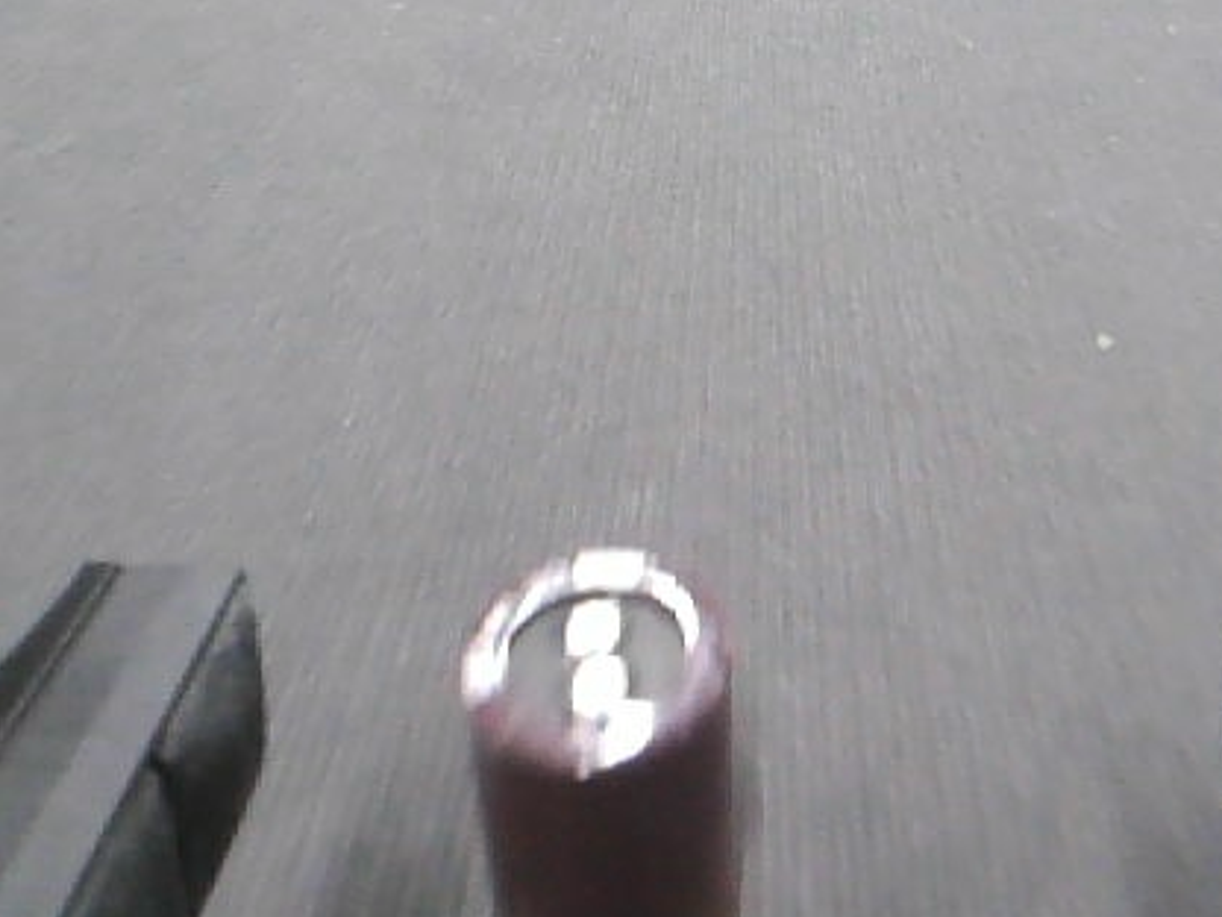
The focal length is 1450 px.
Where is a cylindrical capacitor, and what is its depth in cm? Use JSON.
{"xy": [594, 668], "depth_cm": 14.7}
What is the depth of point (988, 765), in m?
0.190
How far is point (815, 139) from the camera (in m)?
0.343
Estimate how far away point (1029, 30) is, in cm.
40.9
